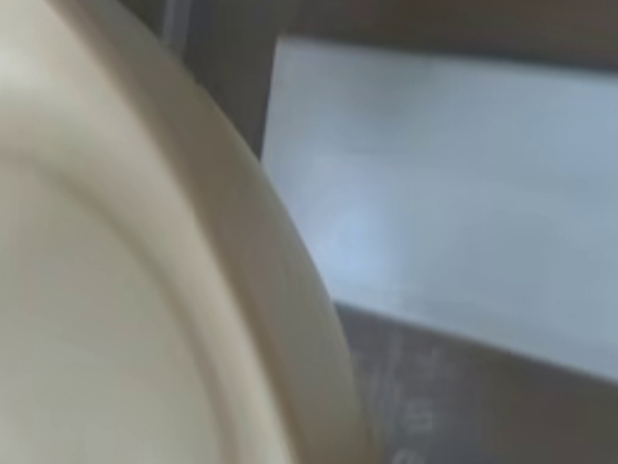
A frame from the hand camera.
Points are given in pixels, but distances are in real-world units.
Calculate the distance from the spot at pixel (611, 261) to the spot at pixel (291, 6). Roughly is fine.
roughly 12 centimeters
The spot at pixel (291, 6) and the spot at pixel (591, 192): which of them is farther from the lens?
the spot at pixel (291, 6)
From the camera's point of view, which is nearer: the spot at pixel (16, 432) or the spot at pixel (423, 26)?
the spot at pixel (16, 432)
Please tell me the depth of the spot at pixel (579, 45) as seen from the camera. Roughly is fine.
roughly 20 centimeters
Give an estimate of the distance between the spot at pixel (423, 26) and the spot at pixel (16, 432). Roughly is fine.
roughly 14 centimeters
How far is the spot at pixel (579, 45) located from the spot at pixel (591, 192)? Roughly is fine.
roughly 4 centimeters
